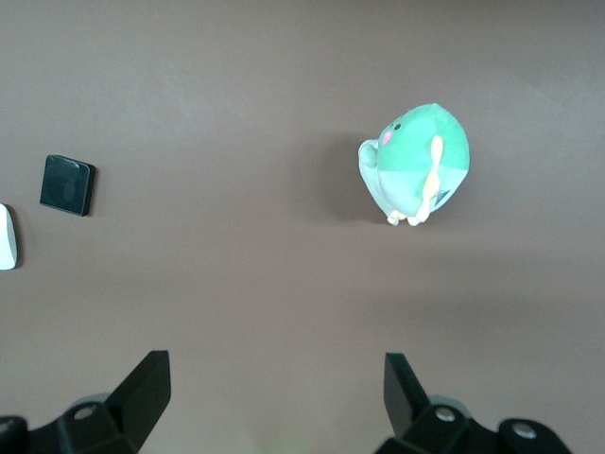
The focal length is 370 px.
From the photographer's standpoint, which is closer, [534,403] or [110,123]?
[110,123]

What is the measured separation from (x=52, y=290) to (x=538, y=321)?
2.691 feet

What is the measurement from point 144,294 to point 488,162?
1.960 feet

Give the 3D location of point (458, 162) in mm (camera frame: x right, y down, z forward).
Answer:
(167, -72, 395)

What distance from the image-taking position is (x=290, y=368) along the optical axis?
62.8 cm

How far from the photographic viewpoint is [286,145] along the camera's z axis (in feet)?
1.864

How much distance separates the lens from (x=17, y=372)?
65.3 centimetres

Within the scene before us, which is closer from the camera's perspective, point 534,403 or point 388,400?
point 388,400

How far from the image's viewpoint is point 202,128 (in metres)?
0.569

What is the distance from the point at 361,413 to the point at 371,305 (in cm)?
20.2

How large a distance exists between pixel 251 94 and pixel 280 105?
4.7 centimetres

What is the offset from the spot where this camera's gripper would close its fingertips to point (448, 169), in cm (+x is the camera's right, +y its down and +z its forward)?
(16.5, -12.3, 22.8)

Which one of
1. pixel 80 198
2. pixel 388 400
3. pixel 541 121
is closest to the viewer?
pixel 388 400

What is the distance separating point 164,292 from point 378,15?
0.551 m

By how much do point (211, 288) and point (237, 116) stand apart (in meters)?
0.281

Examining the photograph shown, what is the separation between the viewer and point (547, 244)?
0.575 meters

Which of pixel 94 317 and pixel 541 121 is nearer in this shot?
pixel 541 121

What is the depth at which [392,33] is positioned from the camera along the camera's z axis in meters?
0.535

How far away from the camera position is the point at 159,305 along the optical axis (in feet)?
2.033

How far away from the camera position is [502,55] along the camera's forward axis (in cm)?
53.3

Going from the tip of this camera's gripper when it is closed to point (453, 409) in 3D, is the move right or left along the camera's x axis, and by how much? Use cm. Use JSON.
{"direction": "right", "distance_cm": 5.4}

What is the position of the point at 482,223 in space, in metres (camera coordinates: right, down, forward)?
(0.280, -0.008, 0.575)

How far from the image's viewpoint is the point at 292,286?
23.79 inches

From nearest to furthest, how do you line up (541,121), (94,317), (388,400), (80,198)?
1. (388,400)
2. (541,121)
3. (80,198)
4. (94,317)

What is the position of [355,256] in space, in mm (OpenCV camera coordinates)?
(82, 46, 592)

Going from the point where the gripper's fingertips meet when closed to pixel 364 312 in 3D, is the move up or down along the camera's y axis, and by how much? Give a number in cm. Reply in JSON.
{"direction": "down", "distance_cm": 8.0}

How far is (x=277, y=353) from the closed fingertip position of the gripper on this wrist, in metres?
0.487
